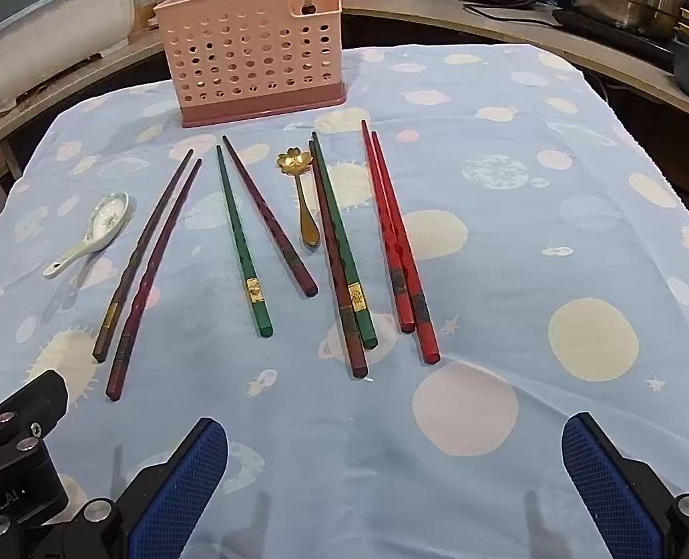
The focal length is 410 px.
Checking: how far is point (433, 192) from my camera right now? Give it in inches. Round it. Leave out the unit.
11
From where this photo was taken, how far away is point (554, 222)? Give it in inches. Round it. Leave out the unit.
10
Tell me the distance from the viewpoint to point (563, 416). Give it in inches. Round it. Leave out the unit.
6
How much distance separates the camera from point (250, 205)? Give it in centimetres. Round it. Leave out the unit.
30
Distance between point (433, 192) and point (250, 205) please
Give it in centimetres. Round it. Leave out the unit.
13
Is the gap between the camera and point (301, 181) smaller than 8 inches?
No
